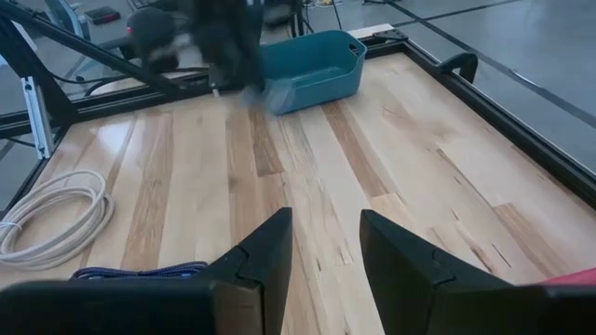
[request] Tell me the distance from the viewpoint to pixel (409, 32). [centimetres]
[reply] 305.2 centimetres
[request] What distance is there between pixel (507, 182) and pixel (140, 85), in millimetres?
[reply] 731 millimetres
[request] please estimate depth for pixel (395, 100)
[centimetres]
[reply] 53.0 centimetres
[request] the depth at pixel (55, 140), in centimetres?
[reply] 56.9 centimetres
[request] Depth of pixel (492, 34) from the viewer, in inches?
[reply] 109.5 inches
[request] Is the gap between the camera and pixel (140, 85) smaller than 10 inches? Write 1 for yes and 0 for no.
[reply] 0
